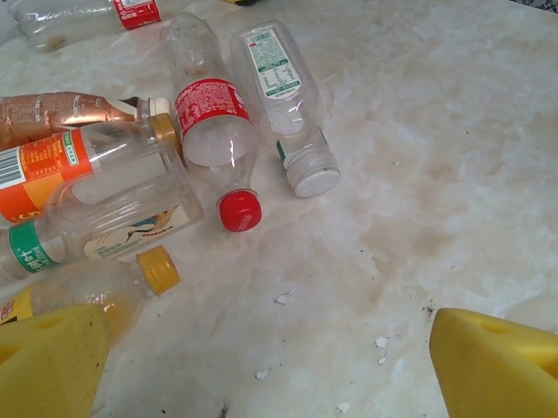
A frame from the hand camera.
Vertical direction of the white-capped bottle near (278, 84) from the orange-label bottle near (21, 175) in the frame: up
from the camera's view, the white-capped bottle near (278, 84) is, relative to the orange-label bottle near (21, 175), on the right.
